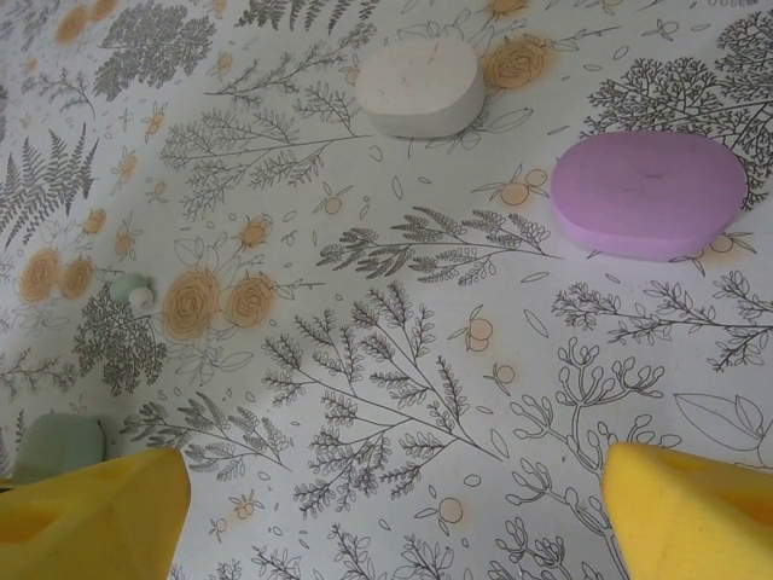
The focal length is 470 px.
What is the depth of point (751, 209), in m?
0.16
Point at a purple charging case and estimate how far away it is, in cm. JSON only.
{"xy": [649, 193], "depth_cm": 15.4}
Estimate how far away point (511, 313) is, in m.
0.19
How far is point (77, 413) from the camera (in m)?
0.27
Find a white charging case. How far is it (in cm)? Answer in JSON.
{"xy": [420, 85], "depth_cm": 20.4}
